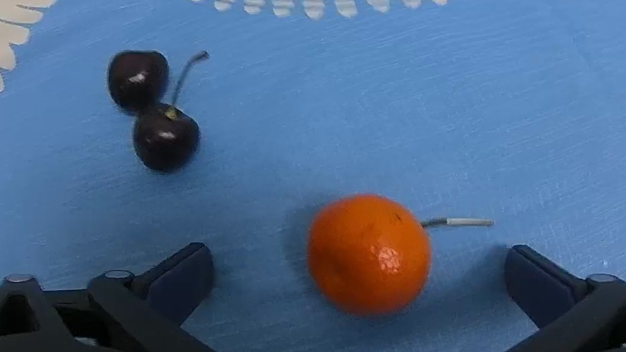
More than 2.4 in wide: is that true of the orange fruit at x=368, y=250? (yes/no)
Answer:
no
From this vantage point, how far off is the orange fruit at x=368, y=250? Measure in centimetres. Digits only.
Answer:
12.0
